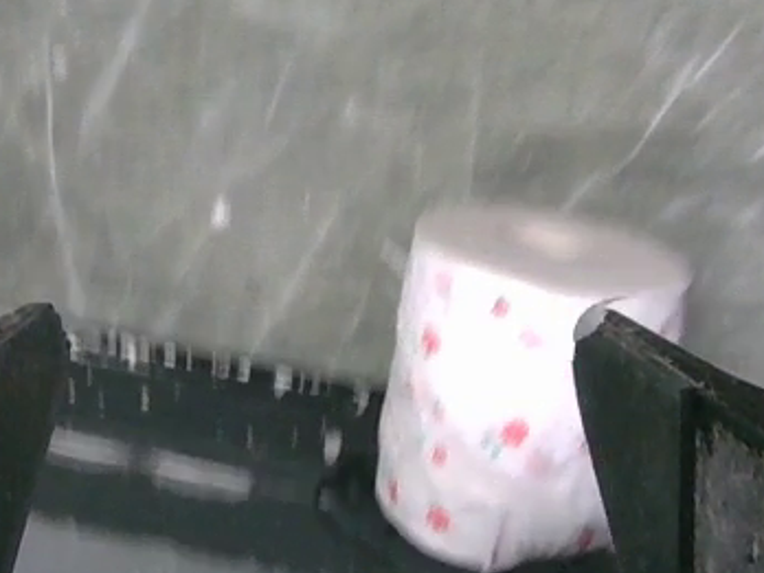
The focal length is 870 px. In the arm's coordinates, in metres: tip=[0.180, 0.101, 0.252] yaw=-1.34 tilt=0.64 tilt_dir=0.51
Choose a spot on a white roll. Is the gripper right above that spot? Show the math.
White roll: at (490, 488)
Going straight down, the gripper lands at: (457, 103)
Error right in the picture ≈ 0.026 m
Error up in the picture ≈ -0.125 m
Picture right, in the arm's axes = (cos(yaw), sin(yaw)) = (cos(-1.34), sin(-1.34)) = (0.229, -0.973)
Picture up, in the arm's axes = (-sin(yaw), cos(yaw)) = (0.973, 0.229)
Move = error right × picture right + error up × picture up = 0.026 × (0.229, -0.973) + (-0.125) × (0.973, 0.229) = (-0.116, -0.054) m
Target = tip + move = (0.180, 0.101) + (-0.116, -0.054) = (0.064, 0.047) m
Distance to move = √((-0.116)² + (-0.054)²) = 0.128 m
Lined up (within 0.02 m)? 0.128 ≥ 0.02, so no
